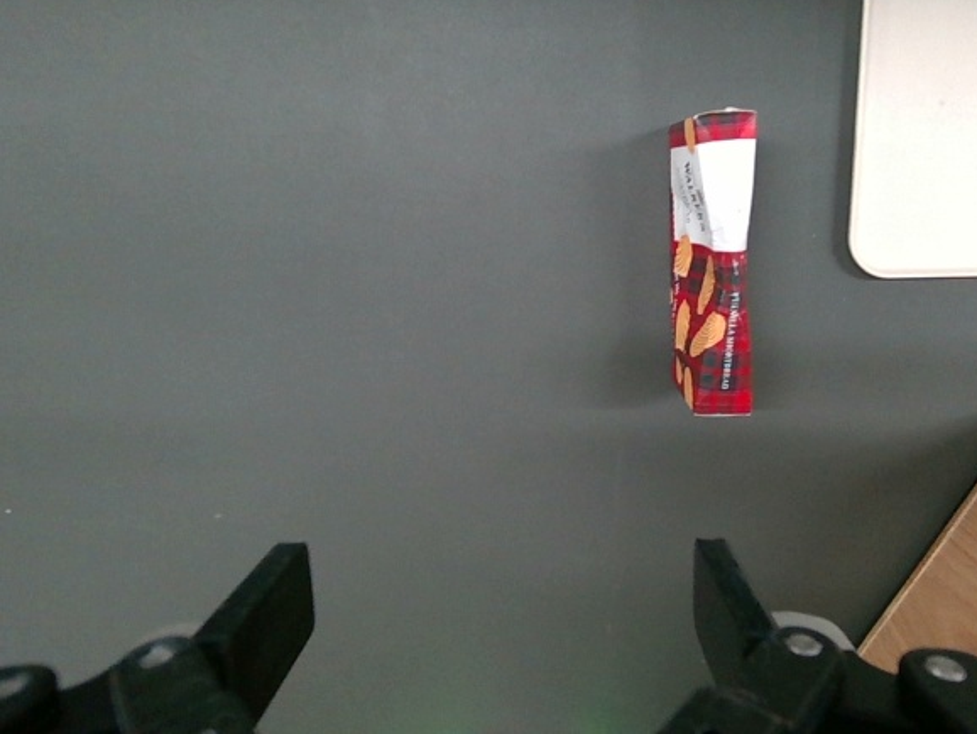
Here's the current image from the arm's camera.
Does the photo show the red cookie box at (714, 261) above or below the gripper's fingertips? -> Above
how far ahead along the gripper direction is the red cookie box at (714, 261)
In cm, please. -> 30.6
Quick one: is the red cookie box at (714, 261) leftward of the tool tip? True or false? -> False
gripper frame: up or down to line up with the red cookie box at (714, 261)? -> up
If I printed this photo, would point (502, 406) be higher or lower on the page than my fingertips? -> Higher
